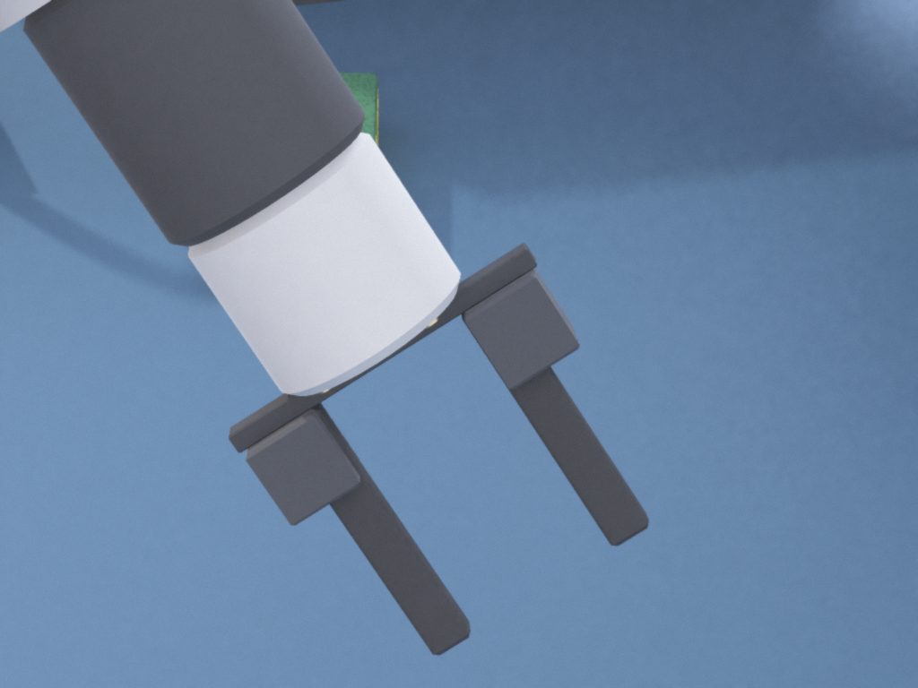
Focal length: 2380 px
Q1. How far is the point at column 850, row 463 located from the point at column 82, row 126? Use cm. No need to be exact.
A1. roughly 40 centimetres

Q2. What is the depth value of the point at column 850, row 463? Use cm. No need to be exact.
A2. roughly 96 centimetres

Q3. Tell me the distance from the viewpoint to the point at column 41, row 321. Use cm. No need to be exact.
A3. roughly 102 centimetres

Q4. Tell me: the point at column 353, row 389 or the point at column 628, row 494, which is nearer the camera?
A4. the point at column 628, row 494

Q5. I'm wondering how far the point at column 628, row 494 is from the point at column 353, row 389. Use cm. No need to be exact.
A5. roughly 33 centimetres

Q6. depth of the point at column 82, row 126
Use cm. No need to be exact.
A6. roughly 112 centimetres

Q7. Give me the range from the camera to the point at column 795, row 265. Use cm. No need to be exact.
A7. roughly 105 centimetres

